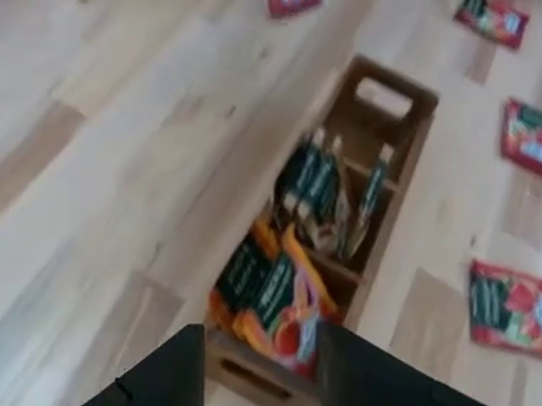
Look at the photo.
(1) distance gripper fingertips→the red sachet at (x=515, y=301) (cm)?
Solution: Approximately 31.1 centimeters.
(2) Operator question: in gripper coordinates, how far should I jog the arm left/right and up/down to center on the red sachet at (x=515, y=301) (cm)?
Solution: Right 20.6 centimeters, down 8.7 centimeters.
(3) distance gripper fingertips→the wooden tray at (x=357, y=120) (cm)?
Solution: Approximately 30.8 centimeters.
